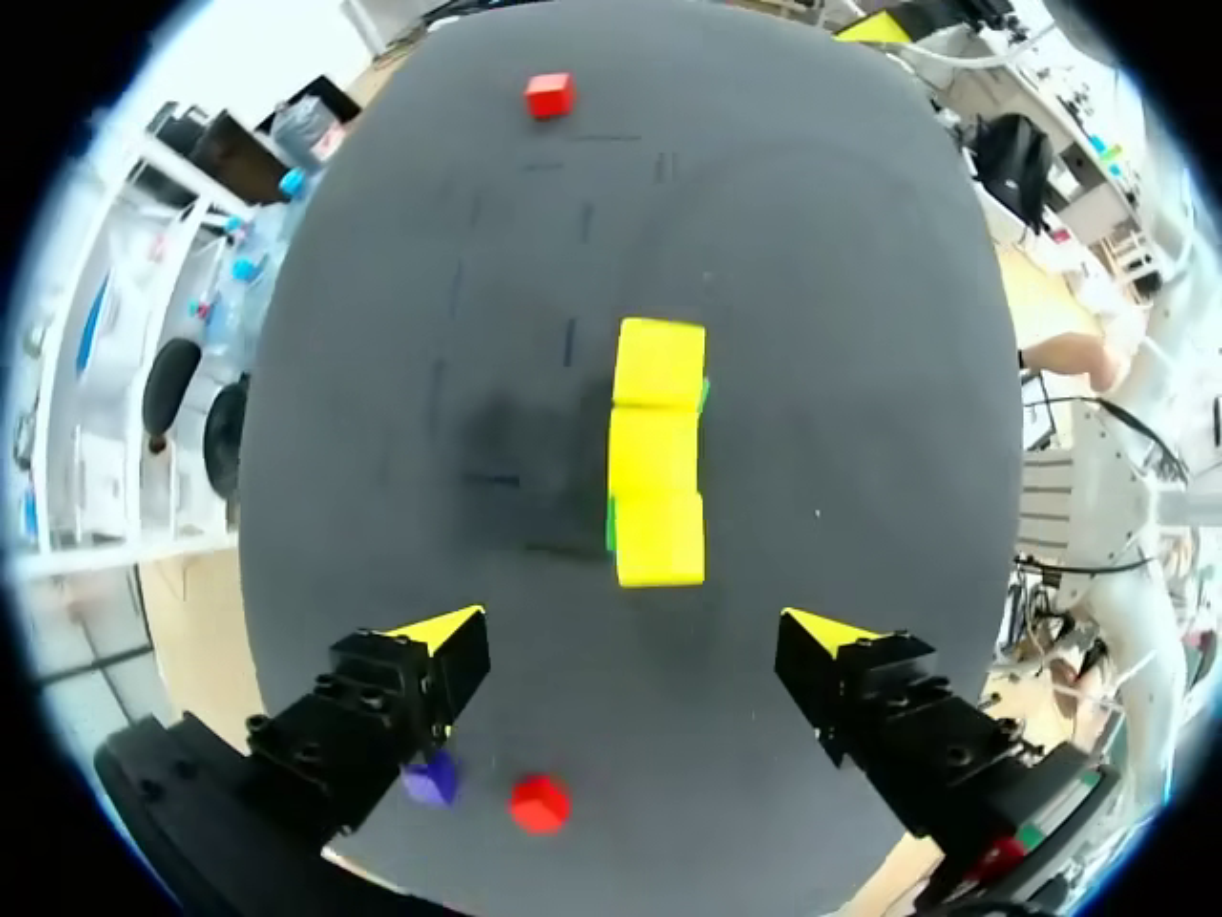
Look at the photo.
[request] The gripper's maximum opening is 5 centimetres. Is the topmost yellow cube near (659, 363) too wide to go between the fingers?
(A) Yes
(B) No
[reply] B
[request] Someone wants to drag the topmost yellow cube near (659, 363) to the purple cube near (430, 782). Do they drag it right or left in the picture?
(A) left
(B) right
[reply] A
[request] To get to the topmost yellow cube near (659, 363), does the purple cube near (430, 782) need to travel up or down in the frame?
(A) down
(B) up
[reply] B
